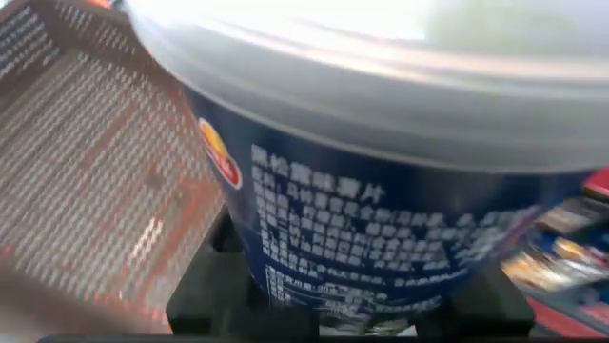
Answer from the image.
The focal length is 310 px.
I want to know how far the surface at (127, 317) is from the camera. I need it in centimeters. about 33.0 centimeters
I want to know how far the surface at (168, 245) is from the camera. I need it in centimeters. about 36.9 centimeters
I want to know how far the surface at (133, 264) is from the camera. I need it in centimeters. about 36.0 centimeters
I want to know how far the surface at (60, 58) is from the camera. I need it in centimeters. about 45.9 centimeters
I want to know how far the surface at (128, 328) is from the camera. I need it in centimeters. about 31.7 centimeters
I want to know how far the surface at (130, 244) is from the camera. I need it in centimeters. about 36.9 centimeters
